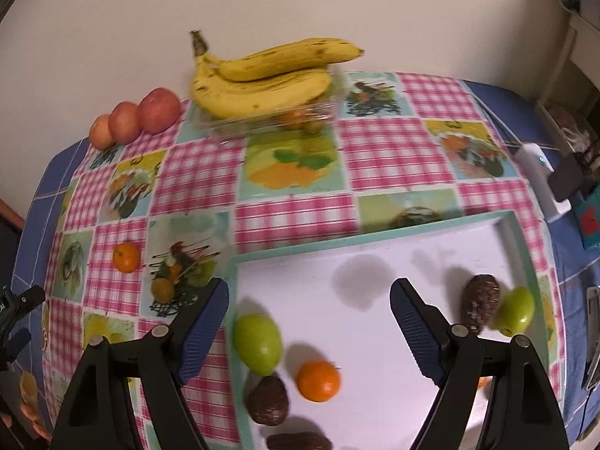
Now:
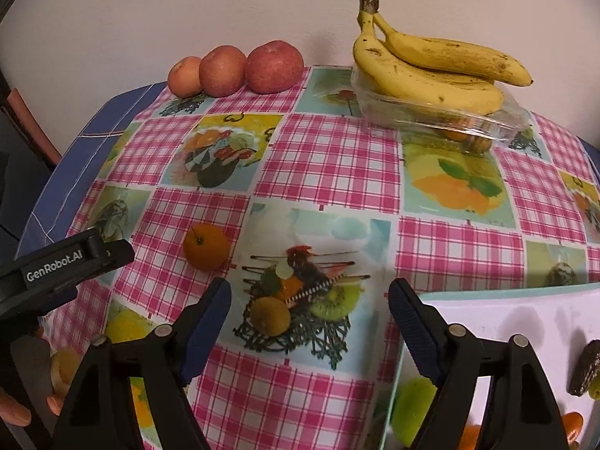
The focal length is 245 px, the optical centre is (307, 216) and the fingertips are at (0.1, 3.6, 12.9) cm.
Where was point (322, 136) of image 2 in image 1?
[190, 159]
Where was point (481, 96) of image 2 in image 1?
[297, 88]
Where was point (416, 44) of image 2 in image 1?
[239, 66]
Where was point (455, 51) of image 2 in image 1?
[273, 58]
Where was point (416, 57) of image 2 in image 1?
[243, 76]
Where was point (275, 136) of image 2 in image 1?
[161, 169]
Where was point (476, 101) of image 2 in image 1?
[291, 95]
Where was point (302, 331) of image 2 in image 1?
[185, 298]
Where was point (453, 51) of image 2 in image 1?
[271, 59]
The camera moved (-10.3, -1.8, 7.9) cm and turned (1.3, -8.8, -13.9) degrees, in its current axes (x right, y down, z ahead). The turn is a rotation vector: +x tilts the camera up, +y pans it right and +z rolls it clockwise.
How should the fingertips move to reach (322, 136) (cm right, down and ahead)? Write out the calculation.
Match in image 1: (190, 159)
Lens distortion: too large to triangulate
Estimated depth ≈ 23.5 cm
Right of the camera ≈ 1.5 cm
Down from the camera ≈ -8.0 cm
From the fingertips = (right, down, depth) - fingertips = (1.5, -8.0, 23.5) - (0.1, 3.6, 12.9) = (1.4, -11.6, 10.6) cm
Between the fingers? no
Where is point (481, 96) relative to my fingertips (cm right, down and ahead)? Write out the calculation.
Match in image 1: (297, 88)
Lens distortion: too large to triangulate
Estimated depth ≈ 16.6 cm
Right of the camera ≈ 16.4 cm
Down from the camera ≈ -11.4 cm
From the fingertips = (right, down, depth) - fingertips = (16.4, -11.4, 16.6) - (0.1, 3.6, 12.9) = (16.3, -15.0, 3.7) cm
Between the fingers? no
